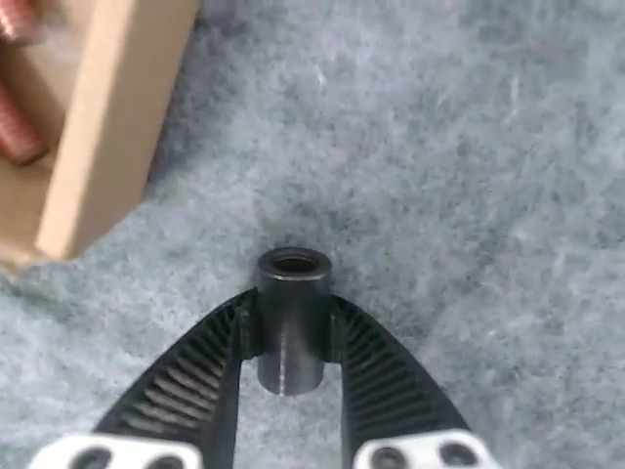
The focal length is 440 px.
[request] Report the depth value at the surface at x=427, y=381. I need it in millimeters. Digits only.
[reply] 92
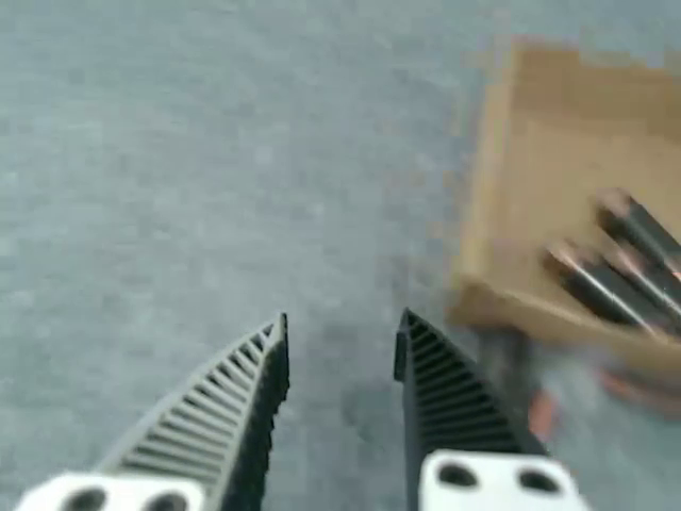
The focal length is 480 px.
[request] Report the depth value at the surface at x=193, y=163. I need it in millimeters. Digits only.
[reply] 219
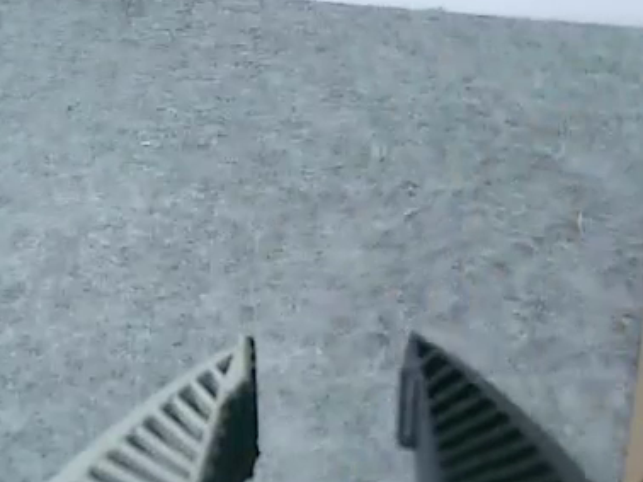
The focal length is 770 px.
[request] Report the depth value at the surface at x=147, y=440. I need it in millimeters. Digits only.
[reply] 100
